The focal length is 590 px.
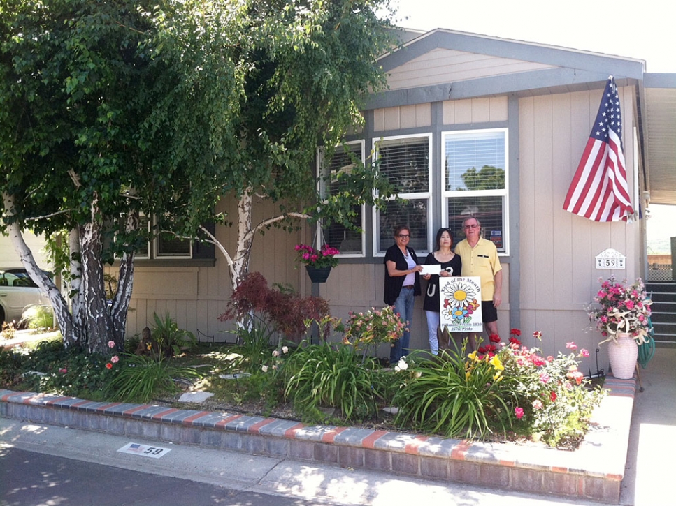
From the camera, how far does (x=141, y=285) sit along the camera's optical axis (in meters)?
10.2

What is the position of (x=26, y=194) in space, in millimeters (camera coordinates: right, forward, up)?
(-4197, 7954, 790)

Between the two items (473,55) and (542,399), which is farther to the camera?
(473,55)

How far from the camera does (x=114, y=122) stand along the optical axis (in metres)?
6.64

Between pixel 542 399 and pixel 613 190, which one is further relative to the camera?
pixel 613 190

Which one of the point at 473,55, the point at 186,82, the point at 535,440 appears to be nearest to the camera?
the point at 535,440

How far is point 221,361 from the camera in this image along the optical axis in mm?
7515

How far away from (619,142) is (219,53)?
430 centimetres

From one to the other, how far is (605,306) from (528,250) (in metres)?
1.13

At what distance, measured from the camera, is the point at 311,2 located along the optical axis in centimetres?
671

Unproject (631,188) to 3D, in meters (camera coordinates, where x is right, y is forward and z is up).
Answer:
(3.23, 6.50, 0.71)

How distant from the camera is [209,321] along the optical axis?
959 cm

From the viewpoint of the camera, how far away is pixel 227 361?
748 centimetres

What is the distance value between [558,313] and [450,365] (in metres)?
2.09

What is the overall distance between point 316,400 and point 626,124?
179 inches

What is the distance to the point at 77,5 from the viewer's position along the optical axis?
663 centimetres

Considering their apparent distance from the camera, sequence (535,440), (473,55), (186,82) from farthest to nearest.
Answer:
(473,55) > (186,82) > (535,440)

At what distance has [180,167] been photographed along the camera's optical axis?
7.14 m

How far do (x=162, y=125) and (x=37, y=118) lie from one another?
142 cm

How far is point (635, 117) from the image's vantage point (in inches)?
308

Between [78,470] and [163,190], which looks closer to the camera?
[78,470]

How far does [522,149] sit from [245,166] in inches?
129

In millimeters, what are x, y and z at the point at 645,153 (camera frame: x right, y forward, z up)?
(5637, 10840, 1832)
